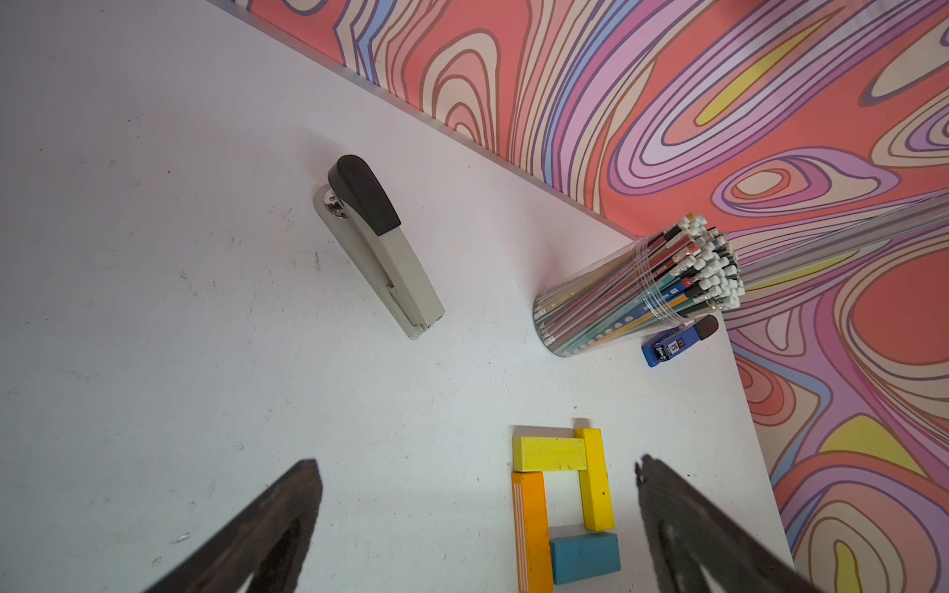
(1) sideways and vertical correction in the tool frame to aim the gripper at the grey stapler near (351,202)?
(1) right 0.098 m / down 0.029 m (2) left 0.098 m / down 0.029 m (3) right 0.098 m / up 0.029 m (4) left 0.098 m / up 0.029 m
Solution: 4
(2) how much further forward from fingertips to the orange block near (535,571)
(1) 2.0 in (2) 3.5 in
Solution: 2
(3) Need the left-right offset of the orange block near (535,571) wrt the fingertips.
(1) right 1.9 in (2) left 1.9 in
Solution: 1
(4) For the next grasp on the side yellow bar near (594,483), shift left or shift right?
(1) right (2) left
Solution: 1
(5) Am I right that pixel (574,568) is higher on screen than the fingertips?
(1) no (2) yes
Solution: 1
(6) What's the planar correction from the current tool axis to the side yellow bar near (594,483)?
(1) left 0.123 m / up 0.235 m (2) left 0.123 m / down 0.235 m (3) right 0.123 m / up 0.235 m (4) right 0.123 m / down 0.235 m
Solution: 4
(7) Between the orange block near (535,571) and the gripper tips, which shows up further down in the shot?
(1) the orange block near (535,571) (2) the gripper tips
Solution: 1
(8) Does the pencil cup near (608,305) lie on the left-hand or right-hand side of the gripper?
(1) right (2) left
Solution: 1
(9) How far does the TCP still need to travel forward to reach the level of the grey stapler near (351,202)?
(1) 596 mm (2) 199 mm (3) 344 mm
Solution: 2
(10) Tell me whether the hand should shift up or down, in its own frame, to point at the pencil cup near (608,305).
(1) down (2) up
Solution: 1
